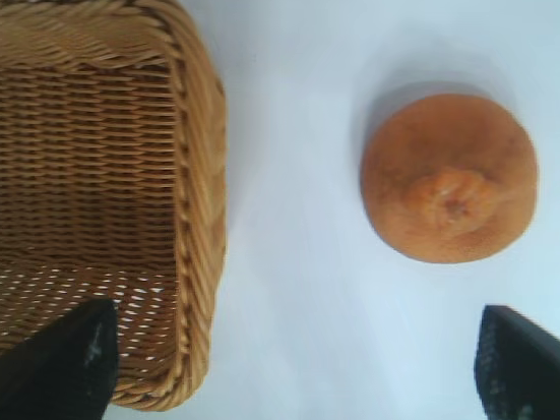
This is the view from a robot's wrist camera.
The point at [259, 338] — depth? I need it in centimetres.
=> 32.2 cm
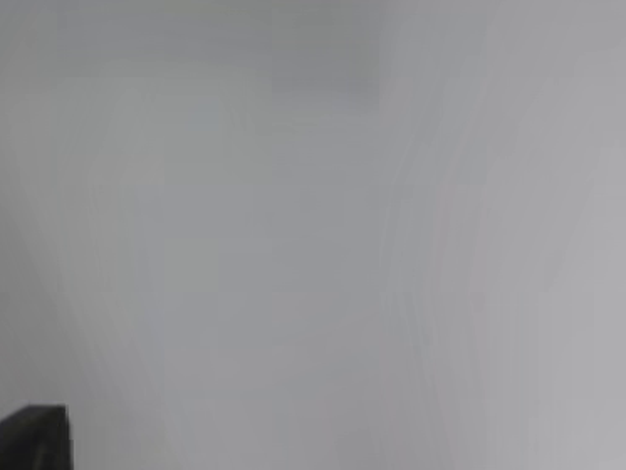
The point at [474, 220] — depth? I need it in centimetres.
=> 24.5 cm
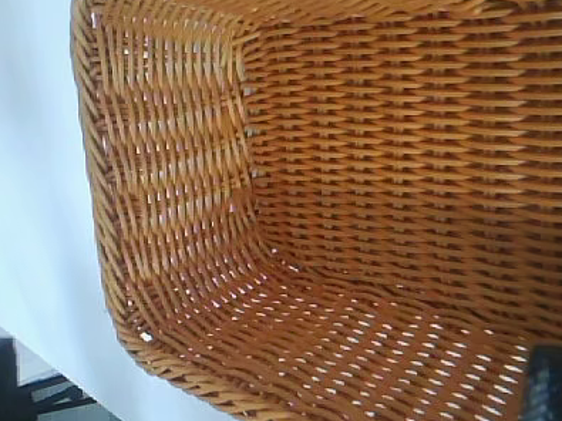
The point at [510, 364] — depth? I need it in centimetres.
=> 26.2 cm
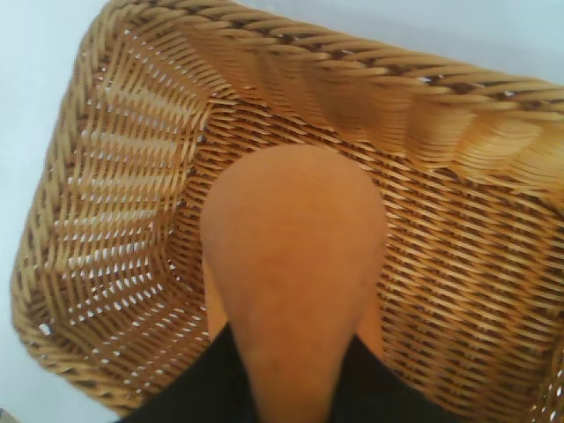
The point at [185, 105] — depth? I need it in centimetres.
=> 25.9 cm
